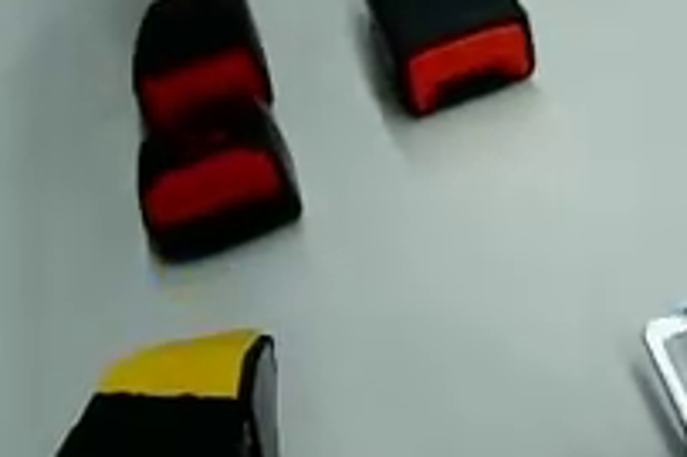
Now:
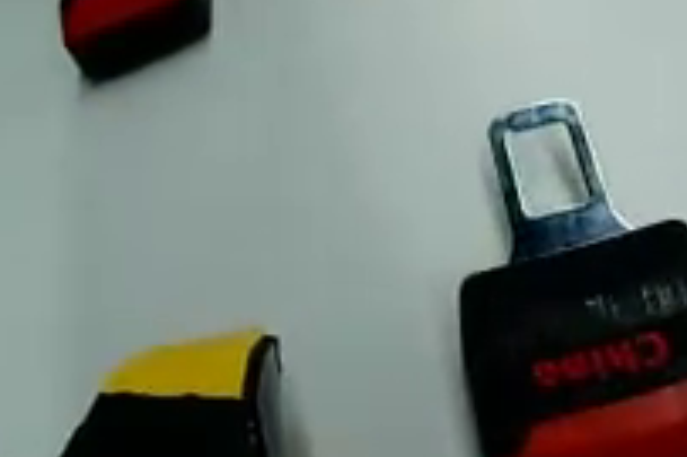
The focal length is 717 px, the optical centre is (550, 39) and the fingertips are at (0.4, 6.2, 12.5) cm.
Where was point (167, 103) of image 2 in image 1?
[267, 291]
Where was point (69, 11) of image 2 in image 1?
[150, 192]
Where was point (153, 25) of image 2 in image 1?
[247, 210]
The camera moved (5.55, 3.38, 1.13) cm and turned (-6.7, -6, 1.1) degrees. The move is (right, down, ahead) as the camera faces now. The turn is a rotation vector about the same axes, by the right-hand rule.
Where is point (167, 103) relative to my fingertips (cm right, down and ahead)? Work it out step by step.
Match in image 1: (267, 291)
Lens distortion: too large to triangulate
Depth ≈ 20.0 cm
Right of the camera ≈ -11.9 cm
Down from the camera ≈ 2.0 cm
From the fingertips = (right, down, depth) - fingertips = (-11.9, 2.0, 20.0) - (0.4, 6.2, 12.5) = (-12.3, -4.2, 7.5) cm
Would the fingertips close on that exact spot? no
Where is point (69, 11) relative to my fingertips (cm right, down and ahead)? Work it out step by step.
Match in image 1: (150, 192)
Lens distortion: too large to triangulate
Depth ≈ 19.5 cm
Right of the camera ≈ -15.6 cm
Down from the camera ≈ -0.9 cm
From the fingertips = (right, down, depth) - fingertips = (-15.6, -0.9, 19.5) - (0.4, 6.2, 12.5) = (-16.0, -7.1, 7.0) cm
Would the fingertips close on that exact spot? no
